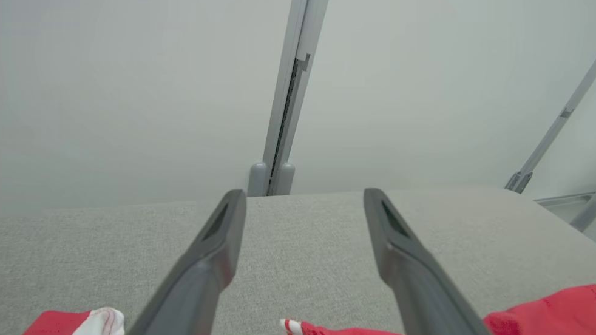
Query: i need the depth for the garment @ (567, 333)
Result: approx. 266 mm
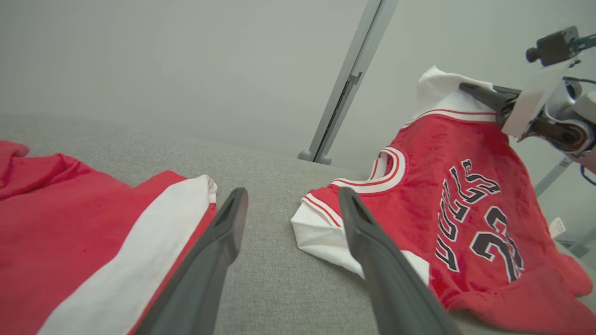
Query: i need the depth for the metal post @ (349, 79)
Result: approx. 622 mm
